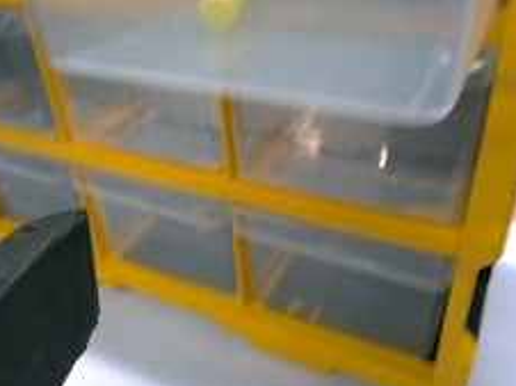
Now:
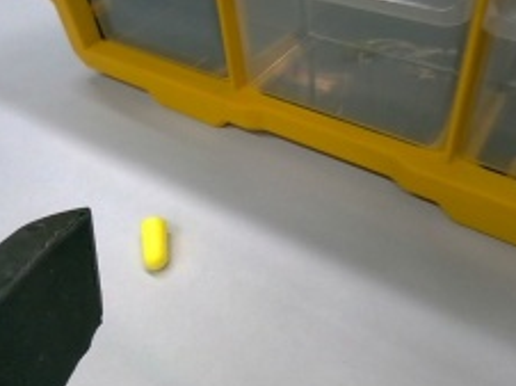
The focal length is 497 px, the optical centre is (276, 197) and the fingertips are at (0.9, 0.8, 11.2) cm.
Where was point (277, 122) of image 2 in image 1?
[132, 280]
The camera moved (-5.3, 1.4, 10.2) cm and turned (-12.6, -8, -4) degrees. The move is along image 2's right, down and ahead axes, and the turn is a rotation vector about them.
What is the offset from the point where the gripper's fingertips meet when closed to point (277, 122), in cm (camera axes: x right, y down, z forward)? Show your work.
In image 1: (132, 280)
Lens distortion: small
Without the rotation = (132, 280) rotated by (12.6, 8, 4) degrees = (205, 162)
Shift in x = 205 - 277 = -72 px
Pixels from centre = 205 - 276 = -71 px
Depth = (focal length * move right - pixels from centre * move ahead) / shift = (497 * (-5.3) - (-71) * 10.2) / (-72) = (-2634.1 - (-724.2)) / (-72) = -1909.9 / (-72) = 26.5 cm
Right of the camera = (x - centre x) * depth / focal length = (277 - 276) * 26.5 / 497 = 0.1 cm
Down from the camera = (y - centre y) * depth / focal length = (122 - 197) * 26.5 / 497 = -4.0 cm
From the fingertips = (right, down, depth) - fingertips = (0.1, -4.0, 26.5) - (0.9, 0.8, 11.2) = (-0.8, -4.8, 15.3) cm
Between the fingers? no
